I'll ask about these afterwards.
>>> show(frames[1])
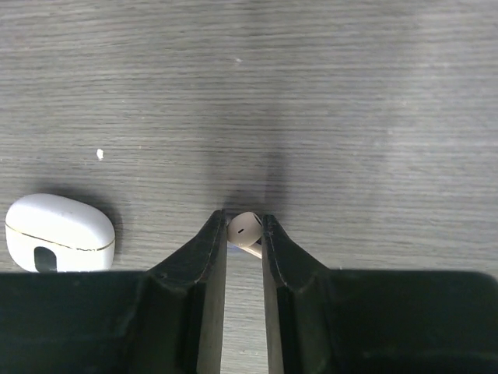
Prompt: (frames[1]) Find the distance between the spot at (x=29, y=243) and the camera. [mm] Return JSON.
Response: {"value_mm": 146}

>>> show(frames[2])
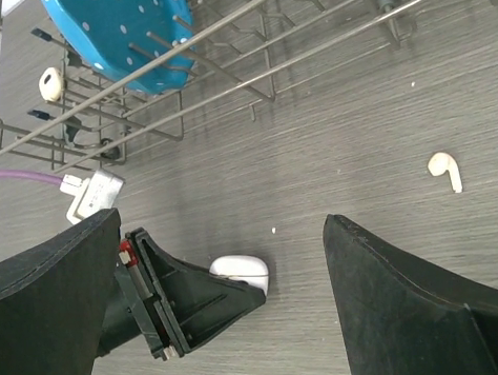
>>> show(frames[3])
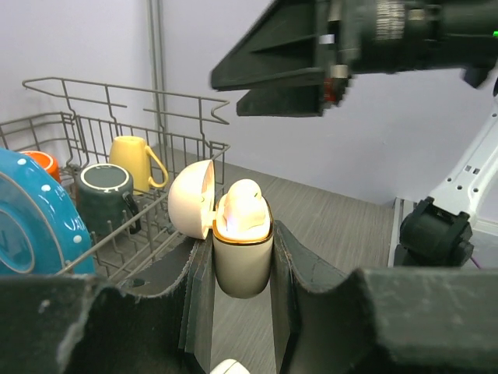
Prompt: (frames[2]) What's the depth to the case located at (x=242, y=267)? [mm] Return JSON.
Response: {"value_mm": 370}

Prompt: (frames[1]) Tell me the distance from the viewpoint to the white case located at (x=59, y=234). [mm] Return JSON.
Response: {"value_mm": 143}

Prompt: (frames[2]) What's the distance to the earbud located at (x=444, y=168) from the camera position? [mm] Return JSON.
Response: {"value_mm": 307}

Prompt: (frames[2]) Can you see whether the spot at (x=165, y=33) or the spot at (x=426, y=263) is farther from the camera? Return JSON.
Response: {"value": "spot at (x=165, y=33)"}

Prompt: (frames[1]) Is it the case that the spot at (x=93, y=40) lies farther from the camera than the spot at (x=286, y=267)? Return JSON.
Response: {"value": true}

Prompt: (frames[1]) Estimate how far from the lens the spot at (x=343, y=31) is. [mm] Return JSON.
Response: {"value_mm": 117}

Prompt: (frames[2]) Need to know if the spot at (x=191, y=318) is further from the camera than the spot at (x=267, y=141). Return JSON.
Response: {"value": false}

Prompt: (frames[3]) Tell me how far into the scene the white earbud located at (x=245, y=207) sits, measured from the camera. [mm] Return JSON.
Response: {"value_mm": 107}

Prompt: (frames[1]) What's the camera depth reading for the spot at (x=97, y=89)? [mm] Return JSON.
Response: {"value_mm": 138}

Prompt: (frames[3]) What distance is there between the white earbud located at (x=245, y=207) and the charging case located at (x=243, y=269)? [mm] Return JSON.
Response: {"value_mm": 22}

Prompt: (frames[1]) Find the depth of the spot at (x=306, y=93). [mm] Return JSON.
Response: {"value_mm": 127}

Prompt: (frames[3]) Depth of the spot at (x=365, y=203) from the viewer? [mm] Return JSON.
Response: {"value_mm": 734}

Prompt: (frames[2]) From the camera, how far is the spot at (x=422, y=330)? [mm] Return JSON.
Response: {"value_mm": 79}

